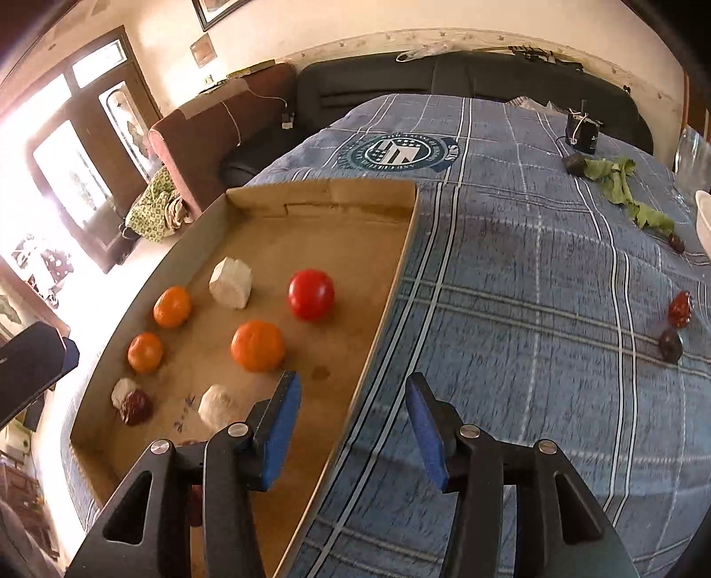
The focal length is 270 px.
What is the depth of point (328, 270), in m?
0.20
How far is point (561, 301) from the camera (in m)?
0.14
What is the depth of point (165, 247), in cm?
182.1
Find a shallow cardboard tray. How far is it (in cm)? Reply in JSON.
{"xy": [346, 227], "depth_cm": 21.9}
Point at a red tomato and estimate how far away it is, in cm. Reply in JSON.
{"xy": [312, 295], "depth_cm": 15.6}
